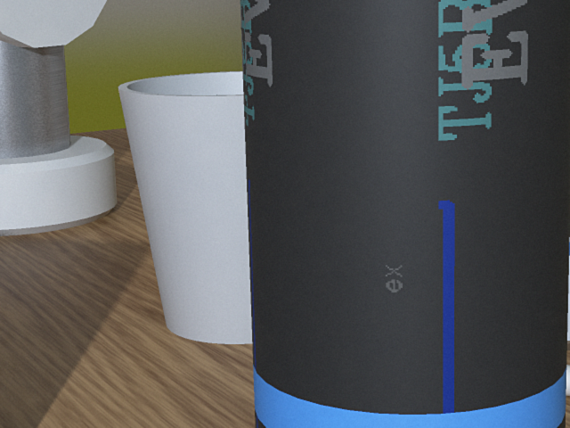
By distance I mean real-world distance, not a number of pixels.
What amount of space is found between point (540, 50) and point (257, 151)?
45 mm

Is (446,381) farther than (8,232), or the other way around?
(8,232)

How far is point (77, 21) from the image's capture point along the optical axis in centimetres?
58.4

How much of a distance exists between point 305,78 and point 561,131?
0.041 m

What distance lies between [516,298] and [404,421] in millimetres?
25

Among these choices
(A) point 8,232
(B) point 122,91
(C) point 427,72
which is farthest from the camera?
(A) point 8,232

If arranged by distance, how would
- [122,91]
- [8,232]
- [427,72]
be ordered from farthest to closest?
[8,232] → [122,91] → [427,72]

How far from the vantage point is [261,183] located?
18.6 cm

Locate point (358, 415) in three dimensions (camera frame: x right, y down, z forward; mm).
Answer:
(11, 30, 180)

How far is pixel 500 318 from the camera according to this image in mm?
178

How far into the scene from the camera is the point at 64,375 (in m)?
0.381

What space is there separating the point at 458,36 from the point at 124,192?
0.524m

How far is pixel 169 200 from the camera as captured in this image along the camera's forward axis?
15.61 inches

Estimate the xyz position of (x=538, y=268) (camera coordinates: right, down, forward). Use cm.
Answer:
(3.9, 0.8, 18.1)

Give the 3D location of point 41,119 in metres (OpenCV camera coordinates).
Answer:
(-0.122, -0.047, 0.593)

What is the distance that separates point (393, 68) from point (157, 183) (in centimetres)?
23.8

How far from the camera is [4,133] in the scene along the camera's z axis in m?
0.586

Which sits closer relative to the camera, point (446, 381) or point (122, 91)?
point (446, 381)

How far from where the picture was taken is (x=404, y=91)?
0.551 ft

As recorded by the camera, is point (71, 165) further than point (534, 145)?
Yes

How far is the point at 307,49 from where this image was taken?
17.2 centimetres

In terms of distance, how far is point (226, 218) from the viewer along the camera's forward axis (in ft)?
1.282

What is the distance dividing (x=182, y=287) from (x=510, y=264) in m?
0.241
